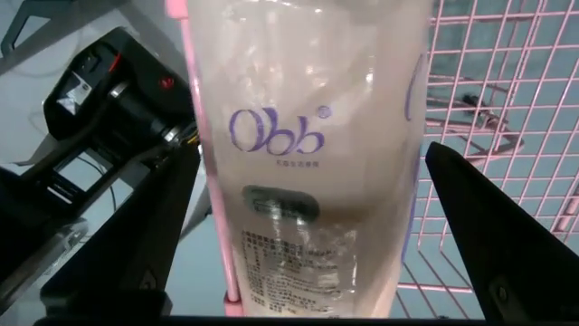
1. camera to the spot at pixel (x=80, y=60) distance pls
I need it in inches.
About 23.9 in
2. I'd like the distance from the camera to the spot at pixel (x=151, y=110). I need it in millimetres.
About 646 mm
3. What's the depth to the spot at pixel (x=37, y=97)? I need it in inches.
About 25.2 in
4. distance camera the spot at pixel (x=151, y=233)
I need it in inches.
About 3.1 in
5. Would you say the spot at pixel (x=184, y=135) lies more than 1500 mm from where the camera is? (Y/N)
N
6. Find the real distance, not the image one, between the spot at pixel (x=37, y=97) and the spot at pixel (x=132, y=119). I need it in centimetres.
About 20.1 cm
